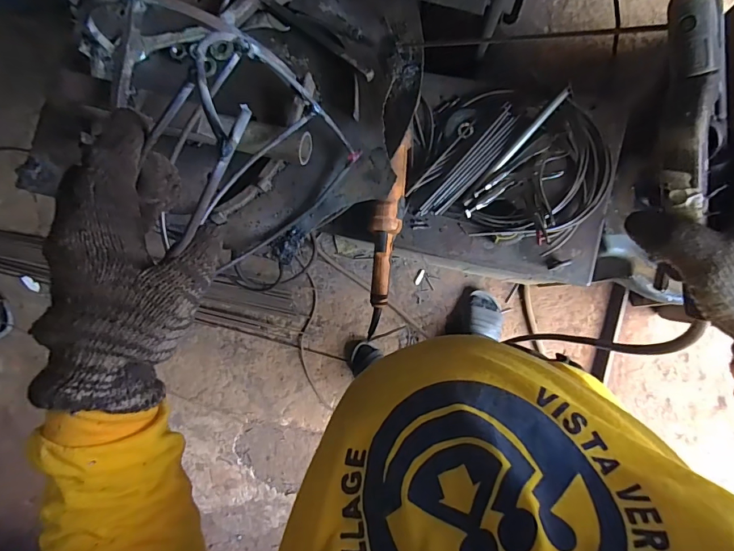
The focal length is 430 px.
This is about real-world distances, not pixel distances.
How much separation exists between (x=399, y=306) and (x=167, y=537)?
3.437 ft

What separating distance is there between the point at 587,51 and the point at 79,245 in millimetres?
1348

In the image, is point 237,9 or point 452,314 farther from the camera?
point 452,314

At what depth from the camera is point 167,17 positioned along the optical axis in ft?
1.265

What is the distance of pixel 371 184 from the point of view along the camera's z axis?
451mm

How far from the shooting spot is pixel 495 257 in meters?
0.743

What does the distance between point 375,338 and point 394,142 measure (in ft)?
2.834

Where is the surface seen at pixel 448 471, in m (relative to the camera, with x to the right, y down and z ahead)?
(0.046, 0.111, 0.241)

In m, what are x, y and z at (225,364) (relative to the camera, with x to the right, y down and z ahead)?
(-0.447, 0.280, 1.354)

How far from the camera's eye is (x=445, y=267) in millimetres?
1268

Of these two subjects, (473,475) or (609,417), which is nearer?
(473,475)

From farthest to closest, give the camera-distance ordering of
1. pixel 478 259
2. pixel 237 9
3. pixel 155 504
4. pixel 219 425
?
pixel 219 425, pixel 478 259, pixel 237 9, pixel 155 504

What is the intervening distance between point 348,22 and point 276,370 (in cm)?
107.8

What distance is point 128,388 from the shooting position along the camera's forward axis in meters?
0.257

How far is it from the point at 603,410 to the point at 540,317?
1.022 metres

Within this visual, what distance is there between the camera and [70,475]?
0.798 ft

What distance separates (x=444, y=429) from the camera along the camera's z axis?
25.8 cm

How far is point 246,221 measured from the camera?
46.9 cm

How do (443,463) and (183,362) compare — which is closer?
(443,463)

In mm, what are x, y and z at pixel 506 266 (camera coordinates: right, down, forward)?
(243, -15, 744)

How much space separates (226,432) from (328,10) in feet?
4.093

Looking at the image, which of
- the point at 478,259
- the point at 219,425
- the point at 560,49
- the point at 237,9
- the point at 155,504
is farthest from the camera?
the point at 219,425

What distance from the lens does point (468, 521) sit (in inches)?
8.59
